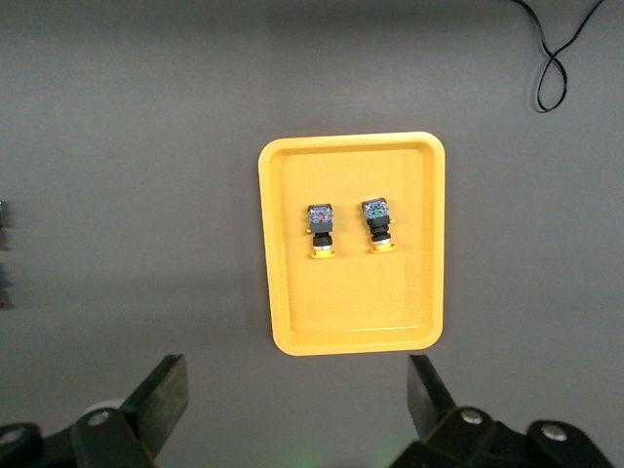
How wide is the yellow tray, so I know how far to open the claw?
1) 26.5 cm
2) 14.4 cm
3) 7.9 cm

1) 26.5 cm

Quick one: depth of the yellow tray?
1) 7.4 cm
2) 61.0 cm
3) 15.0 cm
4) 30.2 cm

2) 61.0 cm

